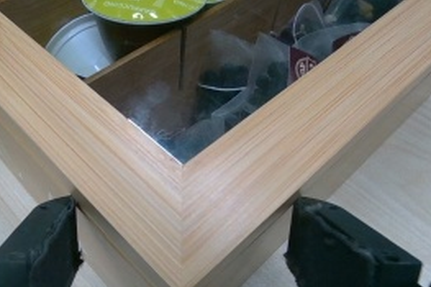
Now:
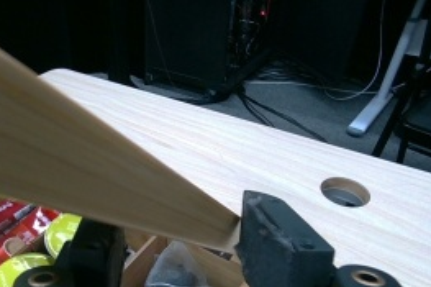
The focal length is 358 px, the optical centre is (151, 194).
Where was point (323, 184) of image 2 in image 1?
out of view
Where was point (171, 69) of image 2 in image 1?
out of view
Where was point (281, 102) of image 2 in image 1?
out of view
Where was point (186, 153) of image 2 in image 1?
out of view
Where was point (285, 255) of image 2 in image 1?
on the gripper
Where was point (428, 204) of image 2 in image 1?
out of view
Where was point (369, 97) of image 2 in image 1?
out of view
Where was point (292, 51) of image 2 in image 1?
out of view
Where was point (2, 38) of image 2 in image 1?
out of view
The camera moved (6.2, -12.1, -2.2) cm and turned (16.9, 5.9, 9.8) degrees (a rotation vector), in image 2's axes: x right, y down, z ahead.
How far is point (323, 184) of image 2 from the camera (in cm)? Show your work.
Same point in image 1: out of view, so can't triangulate
Depth: about 40.7 cm
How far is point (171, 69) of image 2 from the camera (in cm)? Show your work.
Same point in image 1: out of view, so can't triangulate
Depth: about 181.8 cm
